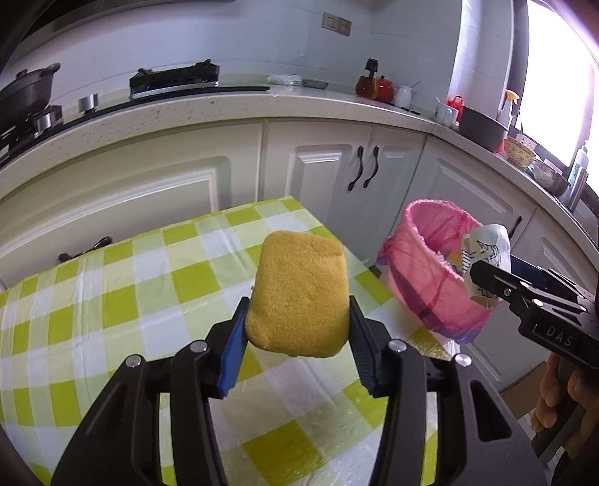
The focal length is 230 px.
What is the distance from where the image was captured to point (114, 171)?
9.97 inches

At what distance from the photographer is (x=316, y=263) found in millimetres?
121

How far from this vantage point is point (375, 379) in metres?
0.07

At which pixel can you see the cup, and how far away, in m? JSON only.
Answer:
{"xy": [487, 251], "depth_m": 0.141}

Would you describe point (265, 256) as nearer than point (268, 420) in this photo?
Yes

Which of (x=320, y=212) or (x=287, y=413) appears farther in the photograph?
(x=320, y=212)

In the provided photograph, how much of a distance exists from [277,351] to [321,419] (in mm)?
140

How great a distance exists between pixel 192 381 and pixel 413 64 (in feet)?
3.97

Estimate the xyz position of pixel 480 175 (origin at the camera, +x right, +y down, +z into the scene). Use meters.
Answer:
(0.562, -0.220, 0.526)

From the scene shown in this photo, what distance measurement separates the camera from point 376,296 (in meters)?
0.30

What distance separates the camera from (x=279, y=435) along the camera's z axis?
0.16 m

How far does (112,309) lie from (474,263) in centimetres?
38.3

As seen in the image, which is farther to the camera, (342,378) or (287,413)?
(342,378)

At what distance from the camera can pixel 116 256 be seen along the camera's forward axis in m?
0.28

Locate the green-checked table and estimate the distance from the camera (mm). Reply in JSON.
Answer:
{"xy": [112, 299], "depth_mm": 225}

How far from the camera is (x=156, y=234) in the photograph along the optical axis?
0.33 m

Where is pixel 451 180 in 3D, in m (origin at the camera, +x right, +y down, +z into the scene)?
(0.511, -0.219, 0.625)

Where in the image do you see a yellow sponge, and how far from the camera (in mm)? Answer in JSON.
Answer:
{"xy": [300, 294], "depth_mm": 110}

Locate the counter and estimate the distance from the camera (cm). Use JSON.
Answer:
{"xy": [262, 108], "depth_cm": 31.0}

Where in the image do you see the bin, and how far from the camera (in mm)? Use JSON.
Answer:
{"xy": [423, 269], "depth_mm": 281}

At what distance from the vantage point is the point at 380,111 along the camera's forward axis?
43.7cm

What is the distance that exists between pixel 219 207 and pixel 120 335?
29.5 centimetres

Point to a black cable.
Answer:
[100, 243]
